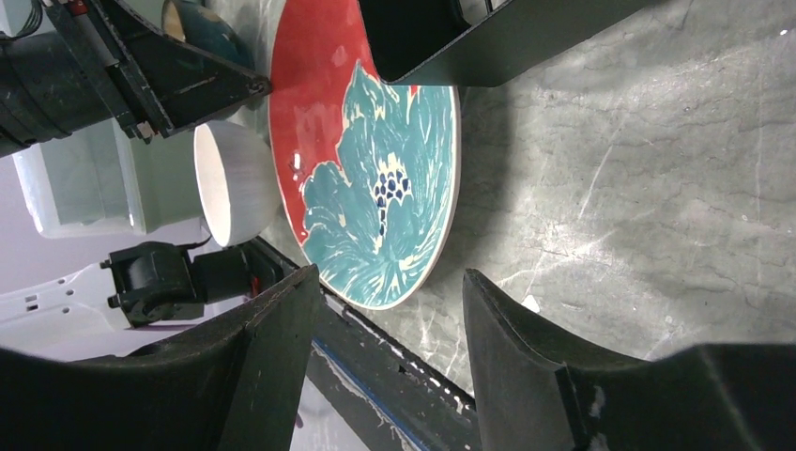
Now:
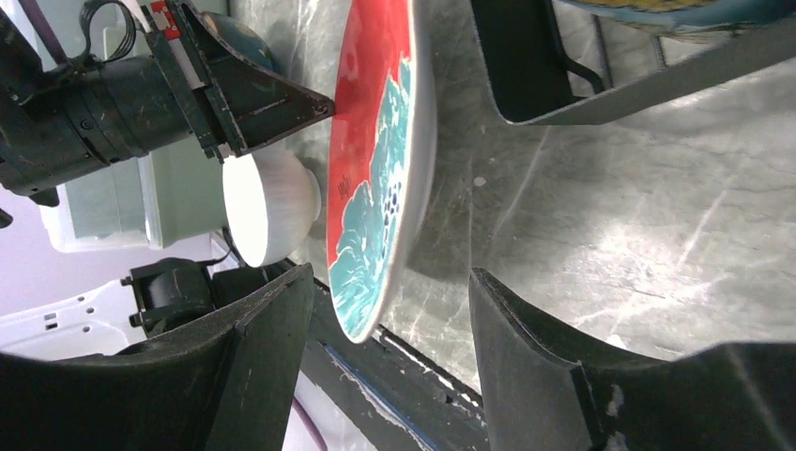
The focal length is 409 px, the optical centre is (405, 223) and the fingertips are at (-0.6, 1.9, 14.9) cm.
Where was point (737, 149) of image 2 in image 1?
[618, 106]
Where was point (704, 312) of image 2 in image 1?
[599, 267]
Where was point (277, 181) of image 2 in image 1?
[238, 162]
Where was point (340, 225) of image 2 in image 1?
[301, 203]
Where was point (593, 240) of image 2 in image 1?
[508, 203]
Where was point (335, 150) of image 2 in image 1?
[280, 129]
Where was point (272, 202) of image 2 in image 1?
[234, 182]
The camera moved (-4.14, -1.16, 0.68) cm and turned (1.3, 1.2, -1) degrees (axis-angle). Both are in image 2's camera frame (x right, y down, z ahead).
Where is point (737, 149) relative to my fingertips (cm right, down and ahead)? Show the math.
Same point in image 1: (618, 106)
Lens distortion: small
Without the rotation = (618, 106) rotated by (-1.3, -1.2, 1) degrees = (608, 121)
Parallax in x = 608 - 737 = -129 px
Pixels from centre = 608 - 405 = 203 px
Depth = (focal length * move right - pixels from centre * move ahead) / parallax = (409 * (-4.14) - 203 * 0.68) / (-129) = (-1693.26 - 138.04) / (-129) = -1831.3 / (-129) = 14.2 cm
Right of the camera ~ 11.7 cm
Down from the camera ~ -2.6 cm
Offset = (right, down, depth) - fingertips = (11.7, -2.6, 14.2) - (-0.6, 1.9, 14.9) = (12.3, -4.5, -0.7) cm
Between the fingers? no
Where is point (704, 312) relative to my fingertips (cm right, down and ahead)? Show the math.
Same point in image 1: (599, 267)
Lens distortion: small
Without the rotation = (599, 267) rotated by (-1.3, -1.2, 1) degrees = (588, 279)
Parallax in x = 588 - 704 = -116 px
Pixels from centre = 588 - 405 = 183 px
Depth = (focal length * move right - pixels from centre * move ahead) / parallax = (409 * (-4.14) - 183 * 0.68) / (-116) = (-1693.26 - 124.44) / (-116) = -1817.7 / (-116) = 15.7 cm
Right of the camera ~ 11.7 cm
Down from the camera ~ 3.4 cm
Offset = (right, down, depth) - fingertips = (11.7, 3.4, 15.7) - (-0.6, 1.9, 14.9) = (12.3, 1.5, 0.8) cm
Between the fingers? no
